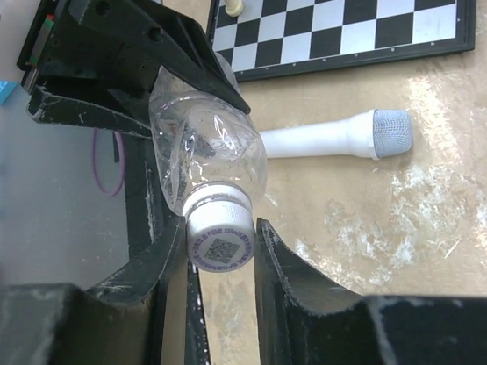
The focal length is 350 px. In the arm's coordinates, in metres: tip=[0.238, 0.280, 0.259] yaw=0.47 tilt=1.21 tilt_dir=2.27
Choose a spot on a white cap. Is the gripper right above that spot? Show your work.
White cap: at (220, 225)
Where the gripper would land: (346, 257)
Offset right in the picture ≈ 0.009 m (measured parallel to the ground, though from here the point appears left of the landing spot)
Offset up in the picture ≈ -0.002 m
Picture right, in the arm's axes = (cos(yaw), sin(yaw)) = (cos(0.47), sin(0.47)) = (0.892, 0.453)
Picture up, in the arm's axes = (-sin(yaw), cos(yaw)) = (-0.453, 0.892)
Move = offset right × picture right + offset up × picture up = 0.009 × (0.892, 0.453) + (-0.002) × (-0.453, 0.892) = (0.009, 0.002) m
Goal = tip + move = (0.238, 0.280) + (0.009, 0.002) = (0.247, 0.282) m
Length of the move = √(0.009² + 0.002²) = 0.009 m
Lined up (within 0.02 m)? 0.009 < 0.02, so yes
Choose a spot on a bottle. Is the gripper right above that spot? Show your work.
Bottle: at (211, 153)
Where the gripper would land: (346, 257)
Offset right in the picture ≈ -0.008 m
Offset up in the picture ≈ 0.035 m
Picture right, in the arm's axes = (cos(yaw), sin(yaw)) = (cos(0.47), sin(0.47)) = (0.892, 0.453)
Picture up, in the arm's axes = (-sin(yaw), cos(yaw)) = (-0.453, 0.892)
Move = offset right × picture right + offset up × picture up = -0.008 × (0.892, 0.453) + 0.035 × (-0.453, 0.892) = (-0.023, 0.028) m
Goal = tip + move = (0.238, 0.280) + (-0.023, 0.028) = (0.215, 0.308) m
Length of the move = √((-0.023)² + 0.028²) = 0.036 m
Lined up (within 0.02 m)? 0.036 ≥ 0.02, so no
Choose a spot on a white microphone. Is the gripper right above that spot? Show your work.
White microphone: at (375, 133)
Where the gripper would land: (346, 257)
Offset right in the picture ≈ 0.047 m
Offset up in the picture ≈ 0.107 m
Picture right, in the arm's axes = (cos(yaw), sin(yaw)) = (cos(0.47), sin(0.47)) = (0.892, 0.453)
Picture up, in the arm's axes = (-sin(yaw), cos(yaw)) = (-0.453, 0.892)
Move = offset right × picture right + offset up × picture up = 0.047 × (0.892, 0.453) + 0.107 × (-0.453, 0.892) = (-0.007, 0.117) m
Goal = tip + move = (0.238, 0.280) + (-0.007, 0.117) = (0.231, 0.397) m
Length of the move = √((-0.007)² + 0.117²) = 0.117 m
Lined up (within 0.02 m)? 0.117 ≥ 0.02, so no
